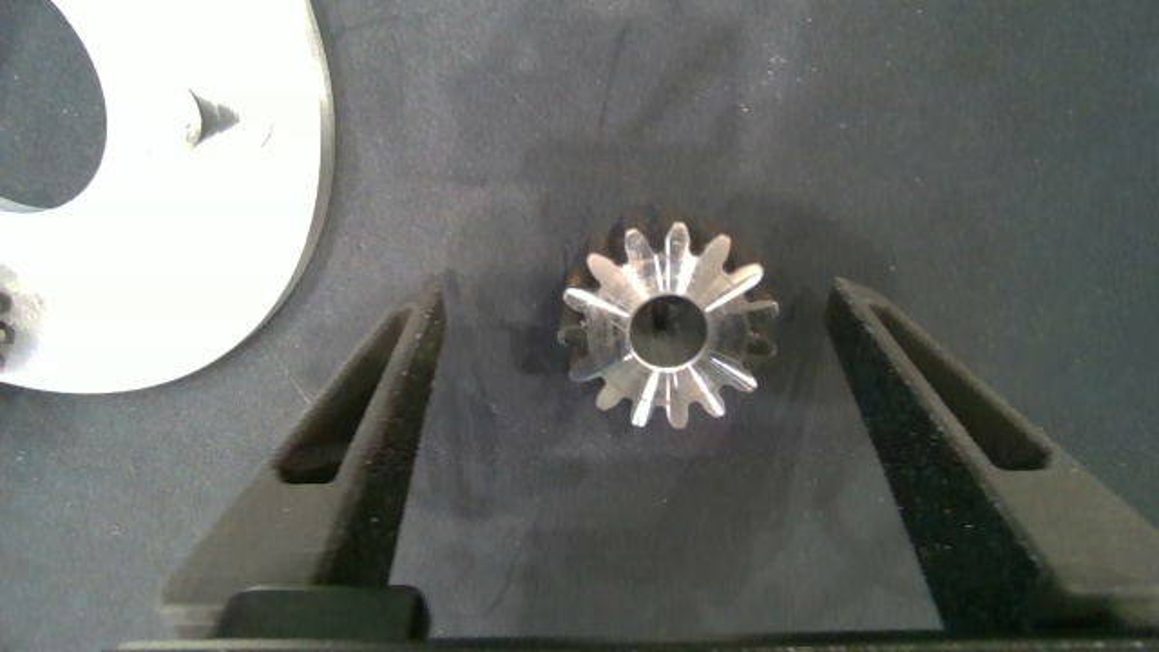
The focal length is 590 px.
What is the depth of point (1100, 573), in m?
0.063
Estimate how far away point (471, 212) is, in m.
0.131
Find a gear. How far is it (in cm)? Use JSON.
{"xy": [645, 335], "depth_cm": 11.3}
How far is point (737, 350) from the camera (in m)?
0.112
